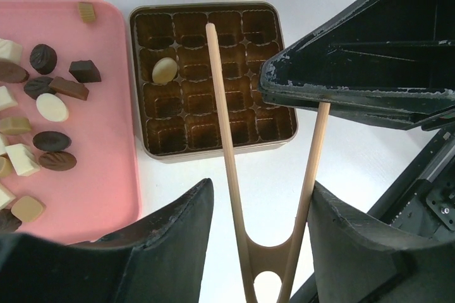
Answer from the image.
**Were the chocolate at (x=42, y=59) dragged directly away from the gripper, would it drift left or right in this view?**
Left.

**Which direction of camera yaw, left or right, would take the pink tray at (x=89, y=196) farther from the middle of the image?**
Right.

